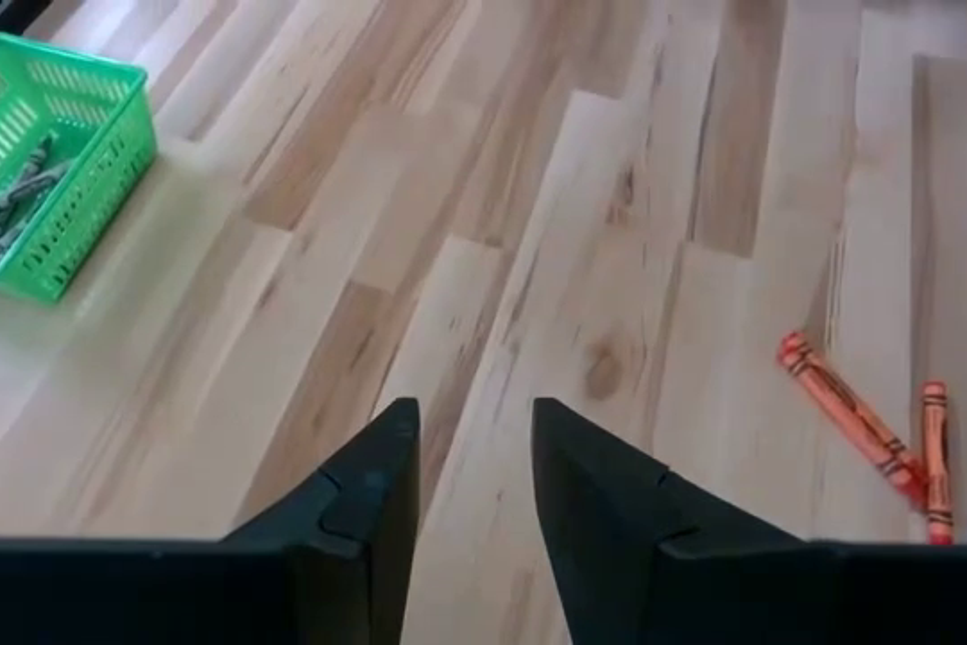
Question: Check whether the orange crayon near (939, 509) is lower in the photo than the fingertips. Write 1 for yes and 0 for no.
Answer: 1

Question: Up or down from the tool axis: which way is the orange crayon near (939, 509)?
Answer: down

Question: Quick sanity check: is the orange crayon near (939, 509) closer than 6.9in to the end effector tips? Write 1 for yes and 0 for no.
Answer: 0

